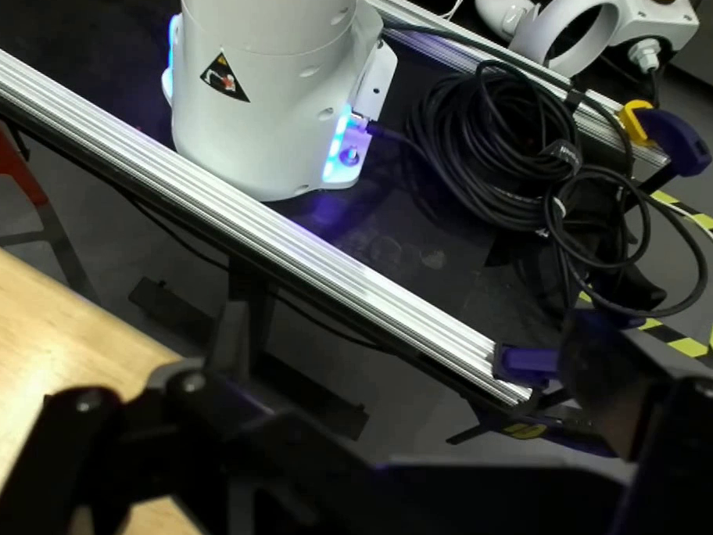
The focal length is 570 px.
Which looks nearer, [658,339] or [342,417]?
[342,417]

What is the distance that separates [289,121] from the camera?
38.6 cm

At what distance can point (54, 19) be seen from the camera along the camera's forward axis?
49.2cm

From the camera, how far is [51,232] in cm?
130.6

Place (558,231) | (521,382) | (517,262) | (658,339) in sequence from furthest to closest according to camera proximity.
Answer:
(658,339)
(517,262)
(558,231)
(521,382)

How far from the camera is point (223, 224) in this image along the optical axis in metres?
0.420

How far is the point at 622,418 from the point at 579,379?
0.020 m

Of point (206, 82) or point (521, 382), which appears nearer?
point (206, 82)

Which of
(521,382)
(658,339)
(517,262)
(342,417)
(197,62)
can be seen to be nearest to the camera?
(197,62)

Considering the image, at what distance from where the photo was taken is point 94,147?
421 millimetres

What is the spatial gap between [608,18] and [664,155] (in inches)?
5.24

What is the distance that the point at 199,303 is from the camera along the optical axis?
4.255 ft

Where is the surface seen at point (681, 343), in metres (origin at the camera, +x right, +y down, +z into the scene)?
(0.799, 0.189, 1.506)

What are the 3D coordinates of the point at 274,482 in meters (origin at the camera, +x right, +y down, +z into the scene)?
(-0.012, 0.032, 0.084)

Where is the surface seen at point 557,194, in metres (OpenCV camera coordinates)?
(0.157, -0.058, 0.468)

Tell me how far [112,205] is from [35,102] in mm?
1009

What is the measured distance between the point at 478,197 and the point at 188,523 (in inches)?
12.21

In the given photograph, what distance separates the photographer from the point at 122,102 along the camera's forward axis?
0.467m

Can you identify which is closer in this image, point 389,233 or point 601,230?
point 389,233

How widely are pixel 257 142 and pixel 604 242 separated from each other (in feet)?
1.021

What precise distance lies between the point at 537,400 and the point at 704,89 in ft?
6.828

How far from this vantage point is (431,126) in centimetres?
46.9

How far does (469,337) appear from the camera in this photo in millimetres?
410
